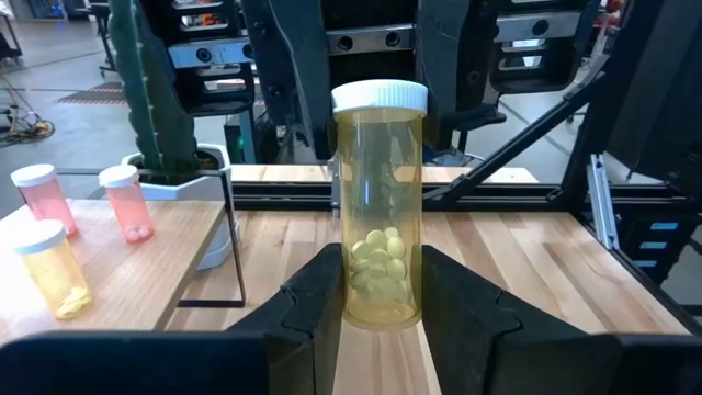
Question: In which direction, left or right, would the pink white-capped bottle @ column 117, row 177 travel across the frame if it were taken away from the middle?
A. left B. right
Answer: A. left

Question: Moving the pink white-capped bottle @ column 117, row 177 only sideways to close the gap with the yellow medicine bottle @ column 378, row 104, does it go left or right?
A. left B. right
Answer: B. right

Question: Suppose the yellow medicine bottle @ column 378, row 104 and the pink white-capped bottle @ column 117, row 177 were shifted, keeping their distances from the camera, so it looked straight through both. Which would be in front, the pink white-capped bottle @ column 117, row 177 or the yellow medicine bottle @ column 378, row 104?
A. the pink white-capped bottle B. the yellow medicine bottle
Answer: B. the yellow medicine bottle

